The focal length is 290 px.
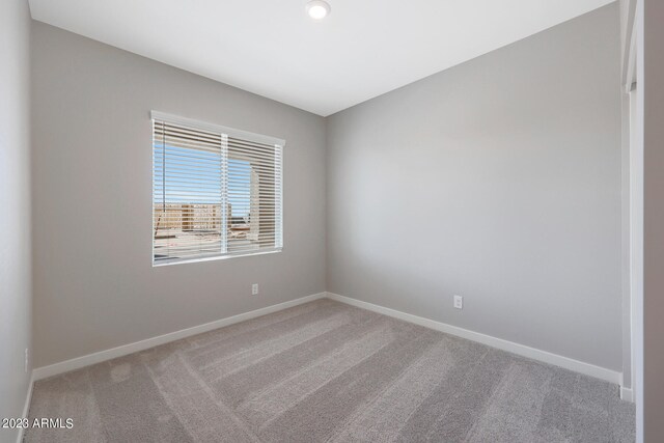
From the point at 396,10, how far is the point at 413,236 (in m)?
2.08

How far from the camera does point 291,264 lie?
380 cm

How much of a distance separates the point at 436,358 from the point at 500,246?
1.13 meters

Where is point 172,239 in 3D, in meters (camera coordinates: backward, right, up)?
(-2.83, -1.56, -0.17)

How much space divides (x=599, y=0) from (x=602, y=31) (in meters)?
0.21

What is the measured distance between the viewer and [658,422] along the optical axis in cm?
77

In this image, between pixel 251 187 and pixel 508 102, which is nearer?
pixel 508 102

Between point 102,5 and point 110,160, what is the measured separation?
1.10m

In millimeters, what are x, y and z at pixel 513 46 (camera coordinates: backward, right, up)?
(-2482, 1554, 1505)

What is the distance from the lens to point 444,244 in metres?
2.96

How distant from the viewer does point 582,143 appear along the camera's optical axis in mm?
2178

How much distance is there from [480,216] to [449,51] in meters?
1.51

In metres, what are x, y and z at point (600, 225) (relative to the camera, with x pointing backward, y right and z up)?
(-2.12, 1.97, -0.03)

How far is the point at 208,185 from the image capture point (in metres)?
3.07

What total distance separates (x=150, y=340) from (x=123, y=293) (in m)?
0.51

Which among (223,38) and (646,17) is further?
(223,38)

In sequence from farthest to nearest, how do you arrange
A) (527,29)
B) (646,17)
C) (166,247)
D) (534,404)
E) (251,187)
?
(251,187)
(166,247)
(527,29)
(534,404)
(646,17)

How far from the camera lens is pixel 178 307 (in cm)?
283

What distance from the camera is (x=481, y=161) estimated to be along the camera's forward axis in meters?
2.69

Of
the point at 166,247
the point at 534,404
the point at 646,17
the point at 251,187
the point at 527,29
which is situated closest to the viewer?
the point at 646,17

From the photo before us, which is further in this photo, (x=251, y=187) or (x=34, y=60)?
(x=251, y=187)

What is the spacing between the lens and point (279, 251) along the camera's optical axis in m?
3.67

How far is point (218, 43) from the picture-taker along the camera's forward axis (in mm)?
2430
